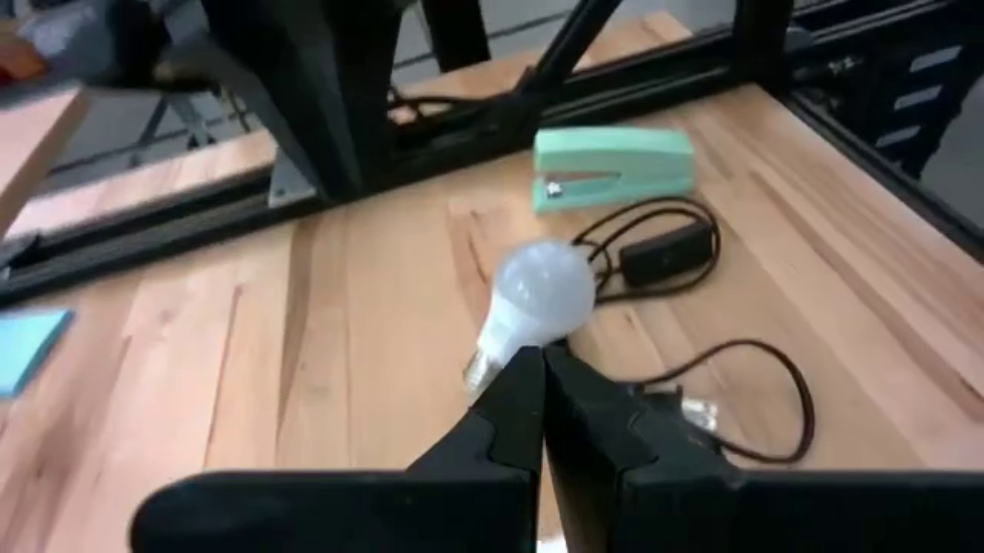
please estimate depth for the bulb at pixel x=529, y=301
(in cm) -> 26.2
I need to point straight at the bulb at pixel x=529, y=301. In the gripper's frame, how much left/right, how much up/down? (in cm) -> 0.7 right, then 4.4 down
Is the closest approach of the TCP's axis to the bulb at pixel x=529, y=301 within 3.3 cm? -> no
